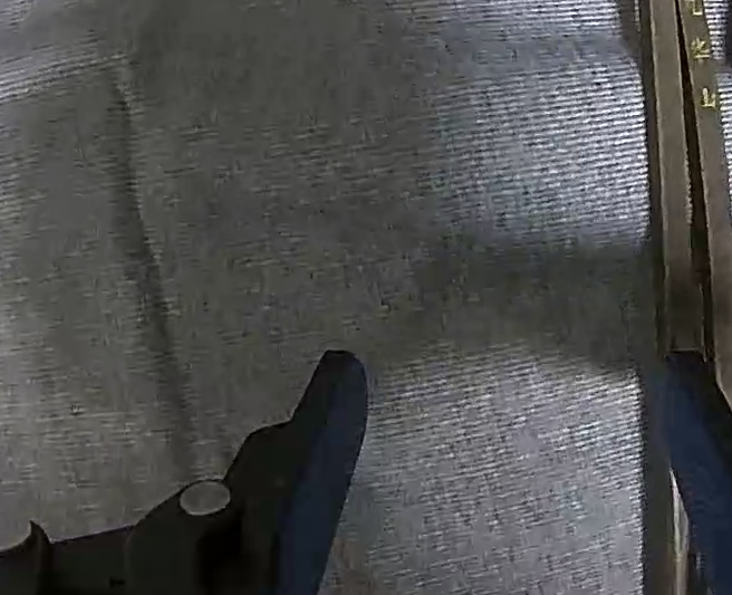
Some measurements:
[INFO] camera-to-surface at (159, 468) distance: 13.8 cm.
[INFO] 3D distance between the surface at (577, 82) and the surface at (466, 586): 11.0 cm.
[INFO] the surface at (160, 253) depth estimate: 13.2 cm.
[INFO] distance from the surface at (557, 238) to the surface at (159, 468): 9.5 cm.
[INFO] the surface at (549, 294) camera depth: 13.3 cm.
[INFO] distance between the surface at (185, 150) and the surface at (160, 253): 2.1 cm.
